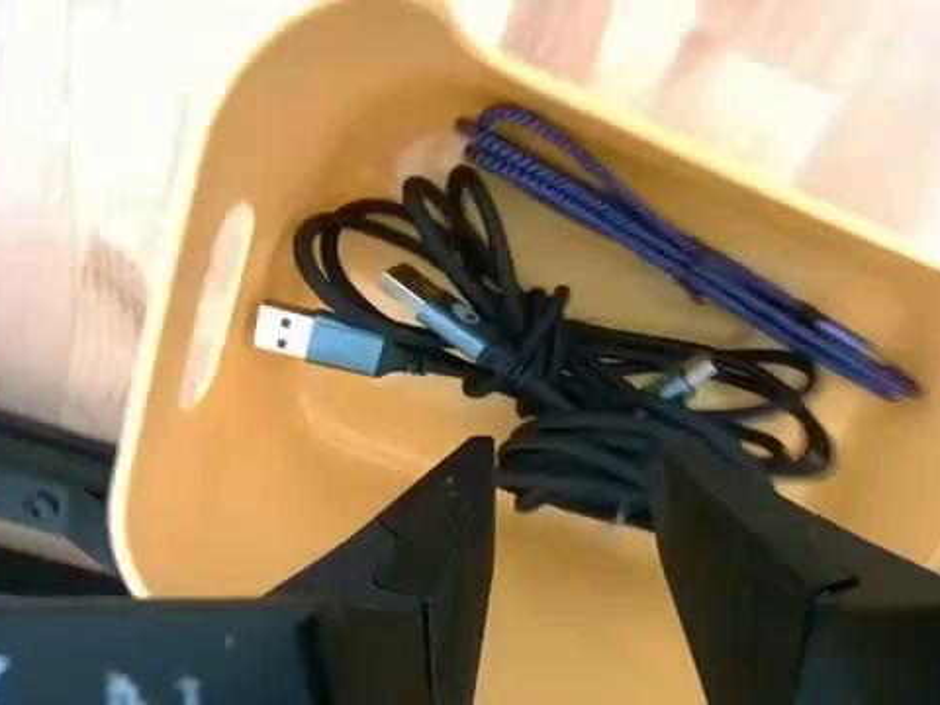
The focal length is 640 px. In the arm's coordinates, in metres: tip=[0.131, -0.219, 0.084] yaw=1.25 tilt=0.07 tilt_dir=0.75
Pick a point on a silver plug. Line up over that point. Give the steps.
Silver plug: pixel (304, 337)
Where the gripper would land: (538, 347)
Offset right in the picture ≈ -0.058 m
Offset up in the picture ≈ 0.006 m
Picture right, in the arm's axes = (cos(yaw), sin(yaw)) = (cos(1.25), sin(1.25)) = (0.315, 0.949)
Picture up, in the arm's axes = (-sin(yaw), cos(yaw)) = (-0.949, 0.315)
Move = offset right × picture right + offset up × picture up = -0.058 × (0.315, 0.949) + 0.006 × (-0.949, 0.315) = (-0.024, -0.053) m
Target = tip + move = (0.131, -0.219) + (-0.024, -0.053) = (0.107, -0.272) m
Length of the move = √((-0.024)² + (-0.053)²) = 0.058 m
Lined up before moving (within 0.02 m)? 0.058 ≥ 0.02, so no
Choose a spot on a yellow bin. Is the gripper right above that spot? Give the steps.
Yellow bin: pixel (202, 294)
Where the gripper would land: (538, 347)
Offset right in the picture ≈ -0.070 m
Offset up in the picture ≈ 0.024 m
Picture right, in the arm's axes = (cos(yaw), sin(yaw)) = (cos(1.25), sin(1.25)) = (0.315, 0.949)
Picture up, in the arm's axes = (-sin(yaw), cos(yaw)) = (-0.949, 0.315)
Move = offset right × picture right + offset up × picture up = -0.070 × (0.315, 0.949) + 0.024 × (-0.949, 0.315) = (-0.045, -0.059) m
Target = tip + move = (0.131, -0.219) + (-0.045, -0.059) = (0.086, -0.278) m
Length of the move = √((-0.045)² + (-0.059)²) = 0.074 m
Lined up (within 0.02 m)? 0.074 ≥ 0.02, so no
